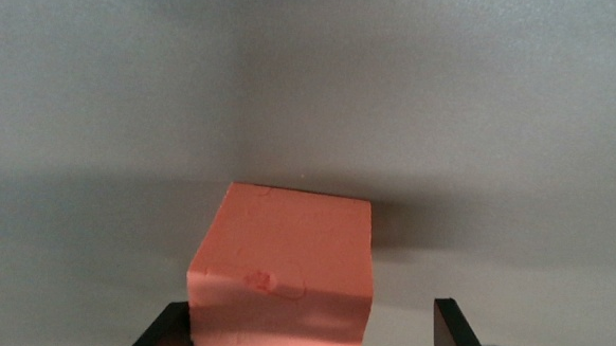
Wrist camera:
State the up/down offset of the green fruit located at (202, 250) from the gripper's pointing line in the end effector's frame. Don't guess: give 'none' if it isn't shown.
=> none
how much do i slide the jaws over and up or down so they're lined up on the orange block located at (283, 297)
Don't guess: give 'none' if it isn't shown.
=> Left by 9 mm, up by 17 mm.
